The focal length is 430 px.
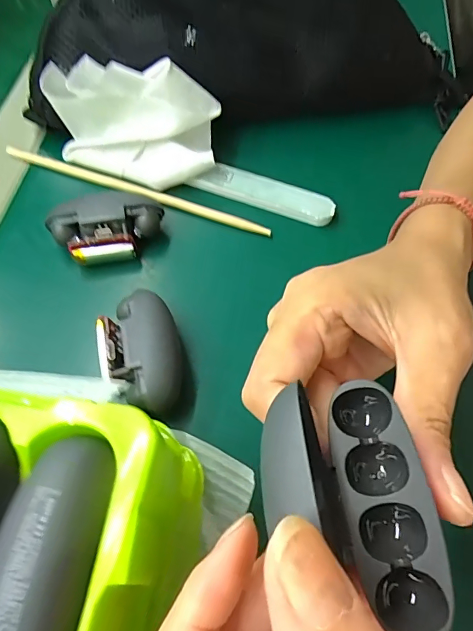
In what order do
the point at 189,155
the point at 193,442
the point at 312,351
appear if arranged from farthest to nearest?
the point at 189,155, the point at 193,442, the point at 312,351

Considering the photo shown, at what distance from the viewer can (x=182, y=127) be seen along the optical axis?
27.4cm

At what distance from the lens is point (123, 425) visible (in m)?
0.13

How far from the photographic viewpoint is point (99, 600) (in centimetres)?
10.6

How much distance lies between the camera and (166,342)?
21.3cm

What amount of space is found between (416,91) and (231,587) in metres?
0.35

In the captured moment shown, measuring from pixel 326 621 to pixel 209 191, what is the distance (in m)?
0.25

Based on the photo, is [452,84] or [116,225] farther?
[452,84]

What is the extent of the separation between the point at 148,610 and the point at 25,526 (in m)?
0.04

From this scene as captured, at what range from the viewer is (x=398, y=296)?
0.16 m

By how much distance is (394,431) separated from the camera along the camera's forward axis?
12.3 cm

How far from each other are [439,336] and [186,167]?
0.630 ft

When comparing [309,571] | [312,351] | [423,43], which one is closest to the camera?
[309,571]

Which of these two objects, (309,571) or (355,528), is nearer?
(309,571)

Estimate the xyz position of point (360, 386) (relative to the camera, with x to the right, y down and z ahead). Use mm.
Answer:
(37, 21, 129)

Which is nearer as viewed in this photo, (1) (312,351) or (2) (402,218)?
(1) (312,351)

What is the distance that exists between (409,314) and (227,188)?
16.5 centimetres

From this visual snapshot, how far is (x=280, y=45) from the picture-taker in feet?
0.94

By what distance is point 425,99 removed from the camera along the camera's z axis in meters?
0.32

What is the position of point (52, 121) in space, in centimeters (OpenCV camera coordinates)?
(-12.3, -13.0, 28.8)

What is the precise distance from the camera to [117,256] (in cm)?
25.1

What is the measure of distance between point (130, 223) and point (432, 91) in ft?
0.81

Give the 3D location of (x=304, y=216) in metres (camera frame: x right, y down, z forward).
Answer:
(0.043, -0.063, 0.271)
